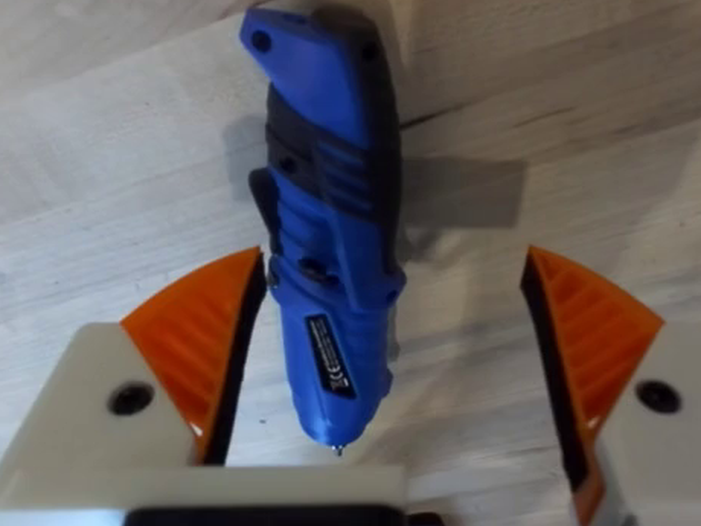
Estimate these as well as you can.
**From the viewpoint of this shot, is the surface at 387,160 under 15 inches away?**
yes

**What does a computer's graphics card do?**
It produces the images that are shown on the computer's screen.

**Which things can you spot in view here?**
I can see a blue and black tool, two gripper fingers with orange pads, and a wooden surface.

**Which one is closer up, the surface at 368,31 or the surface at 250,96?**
the surface at 368,31

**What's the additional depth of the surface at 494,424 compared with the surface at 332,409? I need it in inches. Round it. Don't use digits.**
two inches

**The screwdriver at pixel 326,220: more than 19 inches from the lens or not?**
no

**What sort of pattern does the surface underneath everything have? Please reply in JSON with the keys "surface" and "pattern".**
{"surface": "pale wood", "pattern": "wood grain with a few darker streaks"}

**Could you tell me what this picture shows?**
A blue and black handheld power tool lies on a pale wooden surface between the two orange-padded fingers of a gripper.

